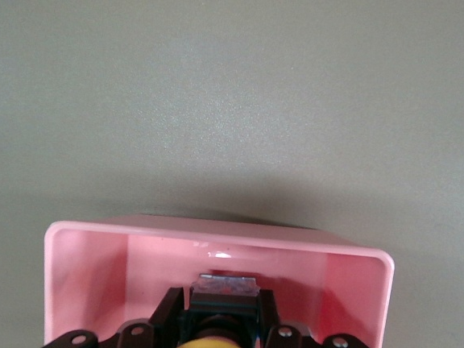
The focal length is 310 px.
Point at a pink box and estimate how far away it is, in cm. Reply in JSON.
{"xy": [110, 269], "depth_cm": 17.8}
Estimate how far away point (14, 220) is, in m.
0.201
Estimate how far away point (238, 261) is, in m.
0.199
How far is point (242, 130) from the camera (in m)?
0.193
